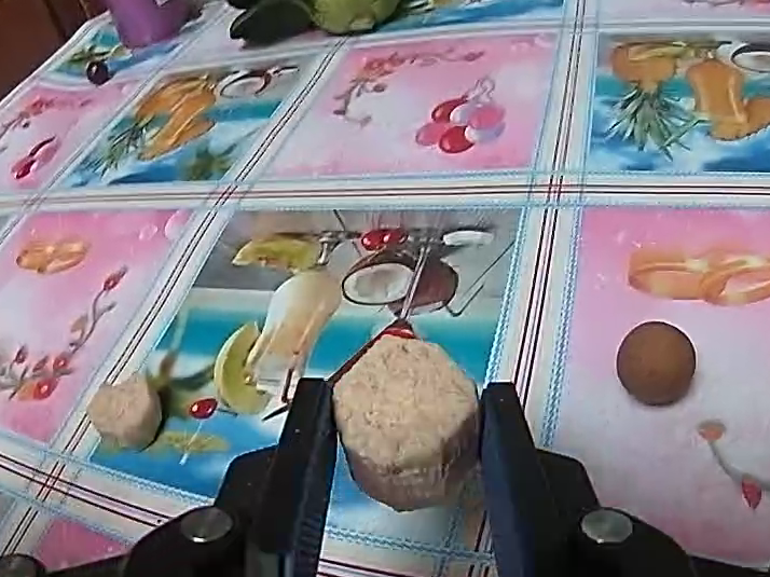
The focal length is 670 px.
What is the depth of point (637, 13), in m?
0.347
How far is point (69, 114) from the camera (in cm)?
43.7
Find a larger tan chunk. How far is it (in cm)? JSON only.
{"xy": [407, 430], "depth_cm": 10.7}
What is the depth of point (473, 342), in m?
0.199
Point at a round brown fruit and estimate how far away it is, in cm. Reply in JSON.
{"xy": [654, 360], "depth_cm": 15.8}
